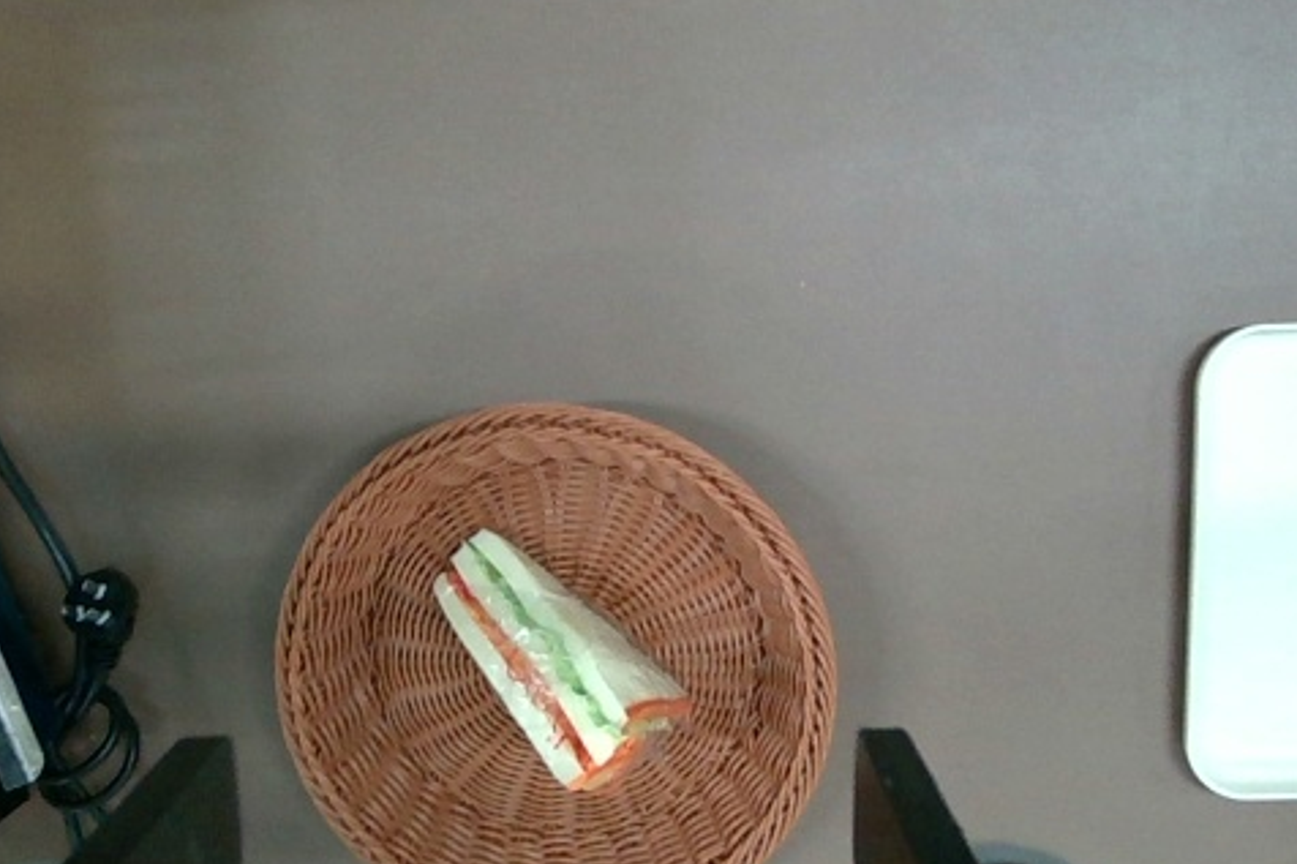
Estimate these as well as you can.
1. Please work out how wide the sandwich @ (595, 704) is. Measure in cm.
6.3 cm
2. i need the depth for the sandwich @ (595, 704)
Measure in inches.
19.1 in
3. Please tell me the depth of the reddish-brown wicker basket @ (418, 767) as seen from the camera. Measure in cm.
60.3 cm
